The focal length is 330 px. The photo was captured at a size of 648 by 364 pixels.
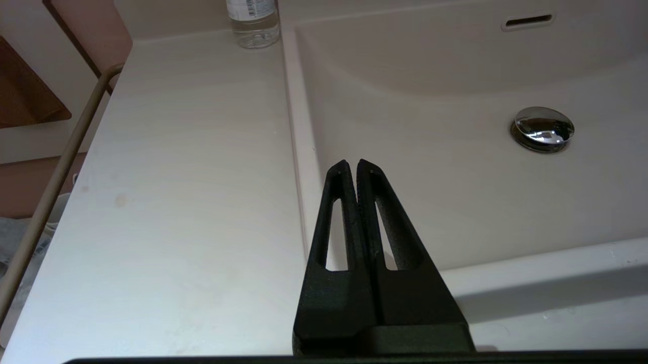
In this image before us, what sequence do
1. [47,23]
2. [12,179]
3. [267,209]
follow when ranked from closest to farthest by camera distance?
[267,209] < [47,23] < [12,179]

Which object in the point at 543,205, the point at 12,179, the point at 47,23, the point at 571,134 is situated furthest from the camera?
the point at 12,179

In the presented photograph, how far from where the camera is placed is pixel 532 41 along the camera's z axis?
418 mm

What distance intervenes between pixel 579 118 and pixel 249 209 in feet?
1.42

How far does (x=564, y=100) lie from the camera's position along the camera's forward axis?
1.444 ft

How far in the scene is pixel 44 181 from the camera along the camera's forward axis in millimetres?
681

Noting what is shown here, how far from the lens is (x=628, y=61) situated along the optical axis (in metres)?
0.43

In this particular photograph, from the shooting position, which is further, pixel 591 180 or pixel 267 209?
pixel 591 180

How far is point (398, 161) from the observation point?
380mm

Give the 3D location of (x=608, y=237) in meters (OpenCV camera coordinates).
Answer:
(0.283, 0.051, 0.321)

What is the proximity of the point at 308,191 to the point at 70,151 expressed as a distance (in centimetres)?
34.7

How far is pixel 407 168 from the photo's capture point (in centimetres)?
37.7

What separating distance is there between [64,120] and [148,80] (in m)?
0.28

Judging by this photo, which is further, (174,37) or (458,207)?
(174,37)

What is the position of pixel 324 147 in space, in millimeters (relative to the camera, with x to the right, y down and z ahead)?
(0, -34, 287)

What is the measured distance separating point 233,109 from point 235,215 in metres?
0.15

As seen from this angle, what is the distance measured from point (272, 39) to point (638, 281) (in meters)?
0.45

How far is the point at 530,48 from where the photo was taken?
0.42m

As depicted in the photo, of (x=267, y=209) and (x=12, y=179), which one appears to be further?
(x=12, y=179)

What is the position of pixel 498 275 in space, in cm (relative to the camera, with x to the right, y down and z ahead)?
(10.3, 5.3, 19.1)

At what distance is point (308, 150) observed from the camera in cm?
25.2

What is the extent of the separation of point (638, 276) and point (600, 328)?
52 millimetres

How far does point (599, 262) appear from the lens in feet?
0.62
